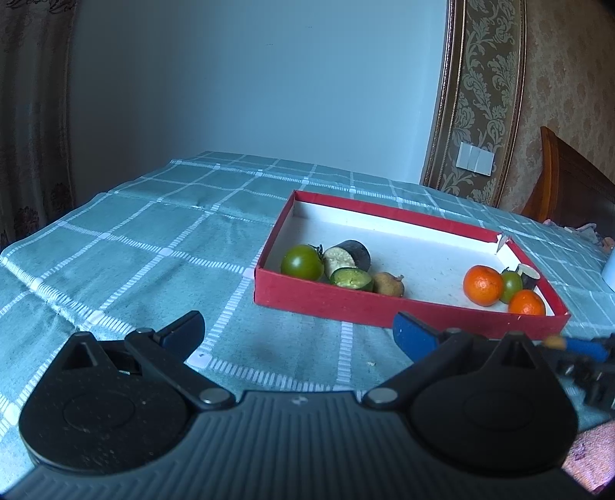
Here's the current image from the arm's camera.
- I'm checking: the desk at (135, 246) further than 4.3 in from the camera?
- yes
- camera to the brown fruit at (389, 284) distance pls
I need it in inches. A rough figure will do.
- approximately 8 in
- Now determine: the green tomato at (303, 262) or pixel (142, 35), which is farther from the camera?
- pixel (142, 35)
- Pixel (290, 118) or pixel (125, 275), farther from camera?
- pixel (290, 118)
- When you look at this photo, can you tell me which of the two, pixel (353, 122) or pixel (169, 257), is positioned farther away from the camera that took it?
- pixel (353, 122)
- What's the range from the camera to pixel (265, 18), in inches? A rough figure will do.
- approximately 25 in
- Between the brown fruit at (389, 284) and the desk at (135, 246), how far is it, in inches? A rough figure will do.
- approximately 10 in
